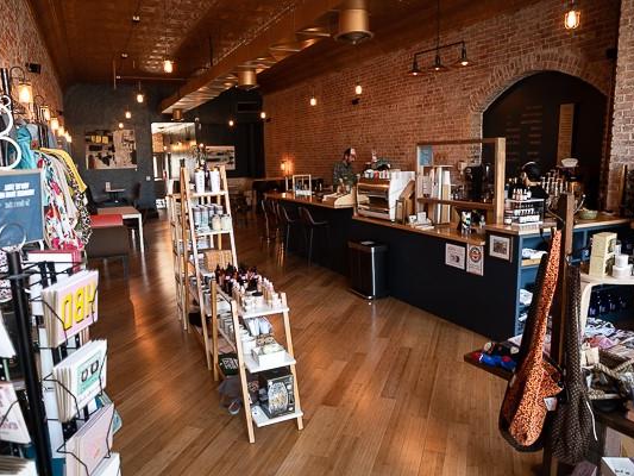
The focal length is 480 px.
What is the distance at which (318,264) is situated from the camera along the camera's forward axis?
7.67 m

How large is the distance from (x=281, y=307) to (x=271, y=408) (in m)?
0.65

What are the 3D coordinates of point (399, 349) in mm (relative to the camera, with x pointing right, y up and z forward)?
(730, -991, 4290)

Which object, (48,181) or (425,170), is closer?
(48,181)

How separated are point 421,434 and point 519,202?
2333mm

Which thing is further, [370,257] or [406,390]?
[370,257]

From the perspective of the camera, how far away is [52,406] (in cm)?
157

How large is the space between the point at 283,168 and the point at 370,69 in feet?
16.7

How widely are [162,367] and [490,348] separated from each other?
2.73 metres

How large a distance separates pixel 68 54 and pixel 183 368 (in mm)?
8741

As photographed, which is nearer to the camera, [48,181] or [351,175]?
[48,181]

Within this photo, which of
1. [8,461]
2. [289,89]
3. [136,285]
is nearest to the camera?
[8,461]

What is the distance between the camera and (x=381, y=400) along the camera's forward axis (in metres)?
3.41

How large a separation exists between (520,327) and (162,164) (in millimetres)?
16604

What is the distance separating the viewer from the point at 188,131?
55.1 feet

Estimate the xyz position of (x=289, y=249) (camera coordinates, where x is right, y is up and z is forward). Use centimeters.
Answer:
(-50, -21, 869)

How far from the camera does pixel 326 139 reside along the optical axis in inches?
479

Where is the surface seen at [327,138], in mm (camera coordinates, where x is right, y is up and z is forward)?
(267, 2500, 12100)

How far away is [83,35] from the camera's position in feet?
28.1

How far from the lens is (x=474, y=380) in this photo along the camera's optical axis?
366 cm

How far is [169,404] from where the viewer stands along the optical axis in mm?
3403

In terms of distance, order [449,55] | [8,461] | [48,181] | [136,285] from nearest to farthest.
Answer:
1. [8,461]
2. [48,181]
3. [136,285]
4. [449,55]

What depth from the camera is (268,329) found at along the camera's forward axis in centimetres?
321
